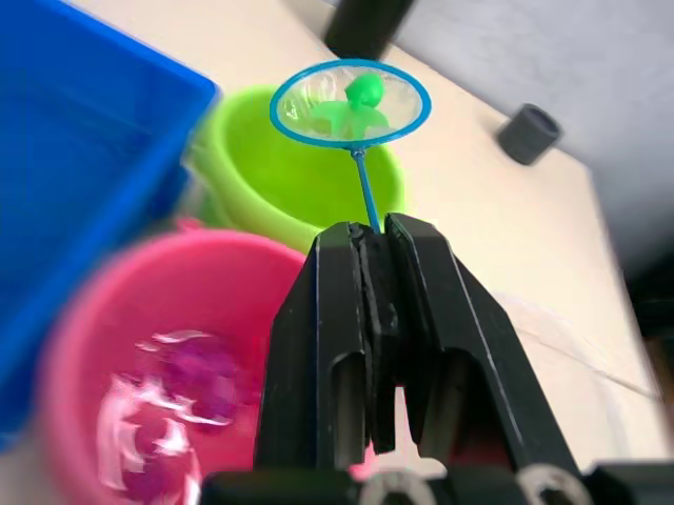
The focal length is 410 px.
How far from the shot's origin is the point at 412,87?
0.194 meters

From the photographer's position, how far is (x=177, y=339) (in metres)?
0.191

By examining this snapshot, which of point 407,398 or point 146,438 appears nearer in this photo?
point 407,398

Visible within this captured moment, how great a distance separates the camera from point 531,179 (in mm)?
579

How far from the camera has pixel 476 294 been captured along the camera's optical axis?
0.065 meters

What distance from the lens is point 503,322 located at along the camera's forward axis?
62mm

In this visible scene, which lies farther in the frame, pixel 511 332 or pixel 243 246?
pixel 243 246

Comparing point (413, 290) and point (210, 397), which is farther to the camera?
point (210, 397)

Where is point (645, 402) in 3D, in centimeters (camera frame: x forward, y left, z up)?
(38.9, -29.2, -14.6)

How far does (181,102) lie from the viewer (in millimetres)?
238

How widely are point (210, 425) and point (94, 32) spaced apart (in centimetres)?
21.6

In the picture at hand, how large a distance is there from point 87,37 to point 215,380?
0.200m

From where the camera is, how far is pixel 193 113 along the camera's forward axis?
0.217 m

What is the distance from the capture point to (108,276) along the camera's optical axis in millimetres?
142

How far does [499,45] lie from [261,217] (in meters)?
0.526

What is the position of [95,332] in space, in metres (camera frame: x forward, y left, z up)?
(0.136, 0.081, -0.028)

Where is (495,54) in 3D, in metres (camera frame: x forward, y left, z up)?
(0.571, -0.219, 0.272)

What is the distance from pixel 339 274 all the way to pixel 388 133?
13.2 cm

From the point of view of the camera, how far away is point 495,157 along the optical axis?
1.857 ft

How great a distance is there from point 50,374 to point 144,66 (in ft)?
0.592

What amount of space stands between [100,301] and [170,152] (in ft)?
0.284
